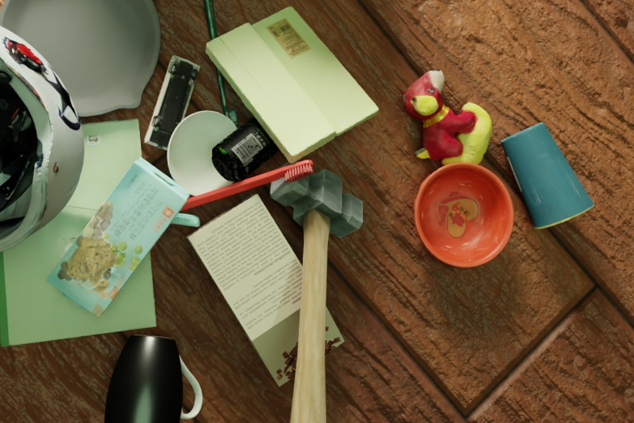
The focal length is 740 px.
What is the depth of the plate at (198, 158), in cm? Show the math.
Edge pixels: (202, 110), (201, 194)
True span across the view ≈ 10.1 cm
Apparent span = sqrt((202 - 201)^2 + (194 - 110)^2) = 84 px
Depth = focal length * true span / apparent span = 740 * 10.1 / 84 = 89.0 cm
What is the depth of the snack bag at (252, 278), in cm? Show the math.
Edge pixels: (202, 226), (293, 376)
True span across the view ≈ 20.8 cm
Apparent span = sqrt((293 - 202)^2 + (376 - 226)^2) = 175 px
Depth = focal length * true span / apparent span = 740 * 20.8 / 175 = 88.0 cm
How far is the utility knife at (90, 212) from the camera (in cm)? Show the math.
Edge pixels: (66, 209), (200, 221)
True span across the view ≈ 16.0 cm
Apparent span = sqrt((200 - 66)^2 + (221 - 209)^2) = 135 px
Depth = focal length * true span / apparent span = 740 * 16.0 / 135 = 87.7 cm
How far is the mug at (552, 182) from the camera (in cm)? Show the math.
Edge pixels: (527, 128), (566, 221)
True span across the view ≈ 12.9 cm
Apparent span = sqrt((566 - 527)^2 + (221 - 128)^2) = 101 px
Depth = focal length * true span / apparent span = 740 * 12.9 / 101 = 94.5 cm
